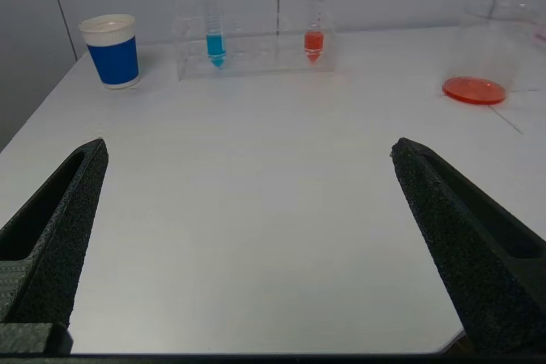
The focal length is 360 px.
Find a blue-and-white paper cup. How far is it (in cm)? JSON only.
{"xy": [107, 30], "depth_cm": 49.8}
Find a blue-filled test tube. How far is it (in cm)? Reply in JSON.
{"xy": [212, 14], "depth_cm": 68.7}
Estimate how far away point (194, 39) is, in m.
0.54
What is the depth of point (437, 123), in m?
0.42
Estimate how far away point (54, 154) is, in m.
0.43
